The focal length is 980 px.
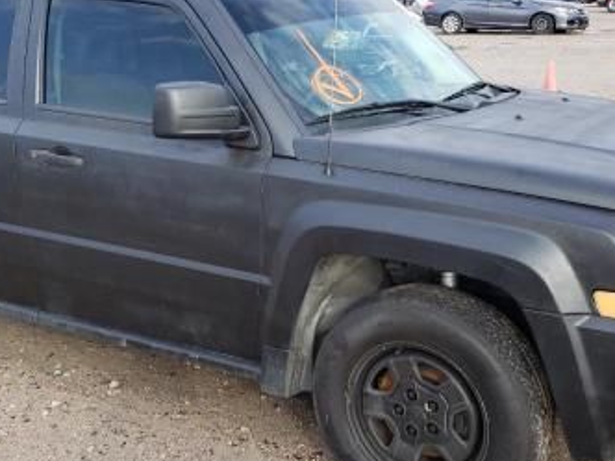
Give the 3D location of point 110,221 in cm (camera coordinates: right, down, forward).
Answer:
(-77, -4, 379)

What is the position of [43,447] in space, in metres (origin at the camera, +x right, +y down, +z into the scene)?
(-1.07, 0.87, 3.95)

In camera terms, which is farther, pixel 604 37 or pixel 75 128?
pixel 604 37

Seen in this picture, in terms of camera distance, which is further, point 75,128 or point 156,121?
point 75,128

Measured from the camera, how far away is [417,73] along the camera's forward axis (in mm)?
4050

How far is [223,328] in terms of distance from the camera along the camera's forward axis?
3.68 metres

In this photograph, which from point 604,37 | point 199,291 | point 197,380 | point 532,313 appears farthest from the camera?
point 604,37

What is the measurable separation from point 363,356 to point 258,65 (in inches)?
43.2

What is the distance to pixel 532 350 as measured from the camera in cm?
320

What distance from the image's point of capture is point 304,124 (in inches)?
136

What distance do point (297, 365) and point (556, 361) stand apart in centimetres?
97

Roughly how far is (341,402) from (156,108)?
3.96 ft

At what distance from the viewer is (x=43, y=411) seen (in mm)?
4263

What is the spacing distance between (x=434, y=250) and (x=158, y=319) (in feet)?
4.14

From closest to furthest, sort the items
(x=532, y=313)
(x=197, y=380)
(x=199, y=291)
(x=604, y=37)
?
(x=532, y=313)
(x=199, y=291)
(x=197, y=380)
(x=604, y=37)

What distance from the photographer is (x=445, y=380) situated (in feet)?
10.7

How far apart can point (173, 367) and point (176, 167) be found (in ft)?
4.77

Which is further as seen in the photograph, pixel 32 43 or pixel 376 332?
pixel 32 43

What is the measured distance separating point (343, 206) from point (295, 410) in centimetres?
135

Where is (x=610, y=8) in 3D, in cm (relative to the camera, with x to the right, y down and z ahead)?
(1223, -899, 3968)

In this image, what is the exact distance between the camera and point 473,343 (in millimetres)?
3126

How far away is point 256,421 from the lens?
164 inches

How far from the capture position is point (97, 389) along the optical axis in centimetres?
446
